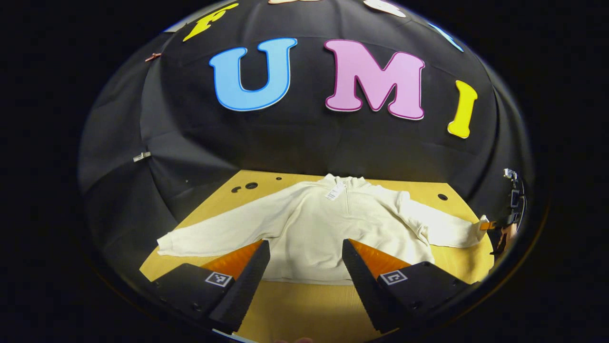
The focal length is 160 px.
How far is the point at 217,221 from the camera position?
40.7 cm

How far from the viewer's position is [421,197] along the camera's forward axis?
1.467ft

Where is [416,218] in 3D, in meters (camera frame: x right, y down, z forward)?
(0.316, 0.135, 0.324)

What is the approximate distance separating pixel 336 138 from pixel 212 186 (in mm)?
685

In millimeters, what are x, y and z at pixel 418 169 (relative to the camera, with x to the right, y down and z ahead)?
(479, -28, 503)

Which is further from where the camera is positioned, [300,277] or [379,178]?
[379,178]

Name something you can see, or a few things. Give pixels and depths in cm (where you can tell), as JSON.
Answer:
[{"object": "cream long-sleeved garment", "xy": [328, 228], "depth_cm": 37.4}, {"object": "wooden table", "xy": [304, 309]}]

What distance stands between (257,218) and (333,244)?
23.9 centimetres

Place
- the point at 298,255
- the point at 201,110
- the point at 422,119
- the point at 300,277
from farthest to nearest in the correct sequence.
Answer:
1. the point at 201,110
2. the point at 422,119
3. the point at 298,255
4. the point at 300,277

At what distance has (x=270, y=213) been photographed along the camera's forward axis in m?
0.447

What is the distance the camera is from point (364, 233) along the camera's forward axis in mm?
346

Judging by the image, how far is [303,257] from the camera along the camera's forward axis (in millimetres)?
297

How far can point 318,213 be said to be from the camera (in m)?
0.430

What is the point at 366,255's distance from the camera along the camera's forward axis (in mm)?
109

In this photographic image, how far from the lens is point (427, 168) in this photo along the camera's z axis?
0.477m

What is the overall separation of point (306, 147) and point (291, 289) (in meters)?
0.508

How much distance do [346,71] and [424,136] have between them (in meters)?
0.364

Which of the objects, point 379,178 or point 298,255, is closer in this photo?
point 298,255
